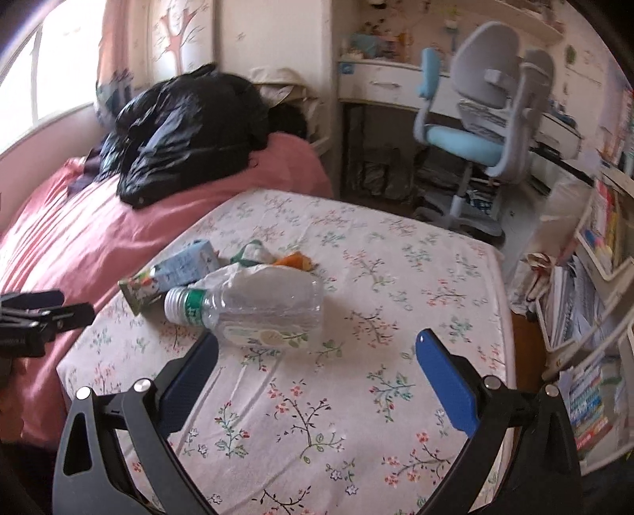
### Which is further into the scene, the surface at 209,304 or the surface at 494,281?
the surface at 494,281

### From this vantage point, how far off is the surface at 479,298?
approx. 10.4 inches

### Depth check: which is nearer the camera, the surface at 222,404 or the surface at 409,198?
the surface at 222,404

